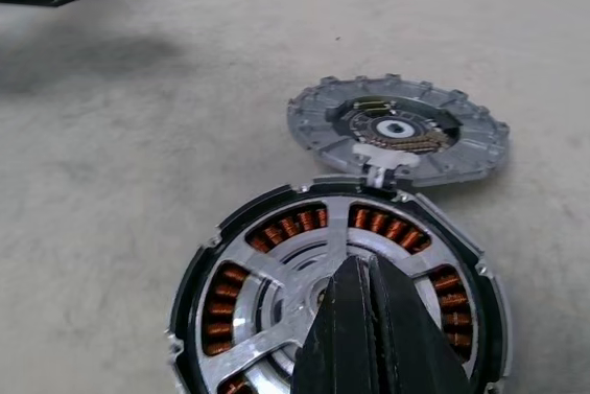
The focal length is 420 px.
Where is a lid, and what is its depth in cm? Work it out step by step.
Location: (456, 142)
Edge pixels: (287, 117), (507, 142)
Apparent size = √((507 - 287)² + (142 - 117)²) = 221 px
True size ≈ 7.7 cm
Depth = focal length × true size / apparent size = 420 × 7.7 / 221 = 14.6 cm
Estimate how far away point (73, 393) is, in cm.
9.8
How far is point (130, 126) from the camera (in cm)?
16.0
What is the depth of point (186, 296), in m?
0.104
